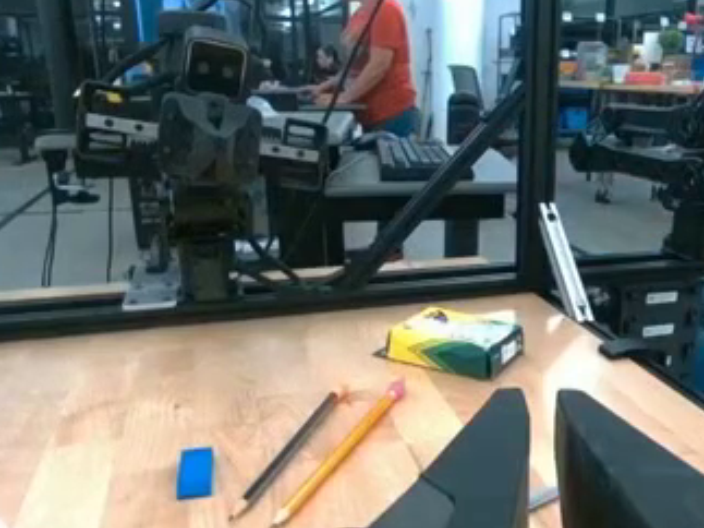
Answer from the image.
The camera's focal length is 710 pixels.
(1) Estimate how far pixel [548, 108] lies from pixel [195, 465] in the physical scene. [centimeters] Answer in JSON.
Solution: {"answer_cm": 52.2}
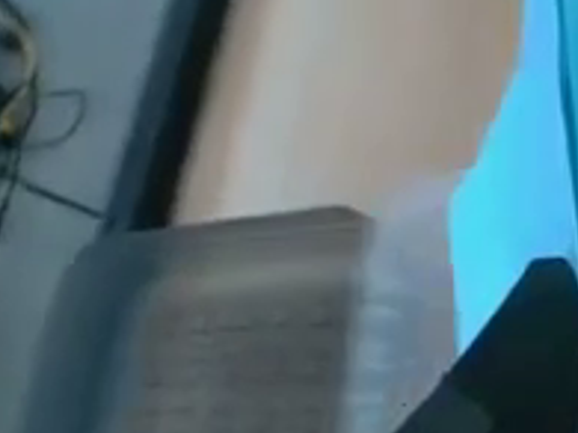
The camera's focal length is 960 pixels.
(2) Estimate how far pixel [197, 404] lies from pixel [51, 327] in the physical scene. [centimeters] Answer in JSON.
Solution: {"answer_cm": 6.5}
